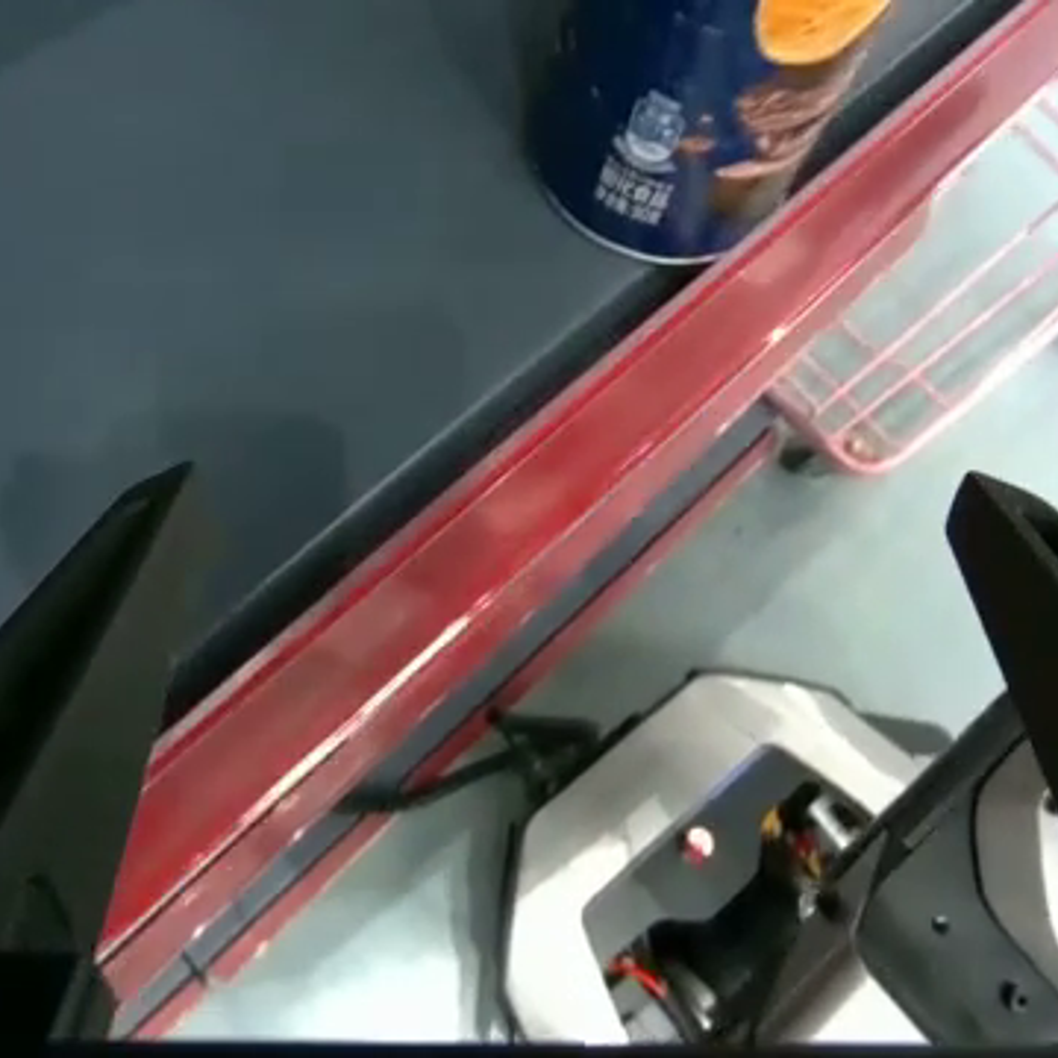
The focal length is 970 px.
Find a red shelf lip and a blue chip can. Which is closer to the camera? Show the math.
Red shelf lip: at (301, 721), depth ≈ 20.6 cm
Blue chip can: at (695, 89), depth ≈ 18.1 cm
Compare the depths: 18.1 < 20.6
Answer: blue chip can
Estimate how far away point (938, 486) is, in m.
1.37
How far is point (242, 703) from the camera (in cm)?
19.3
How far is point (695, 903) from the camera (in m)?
0.92
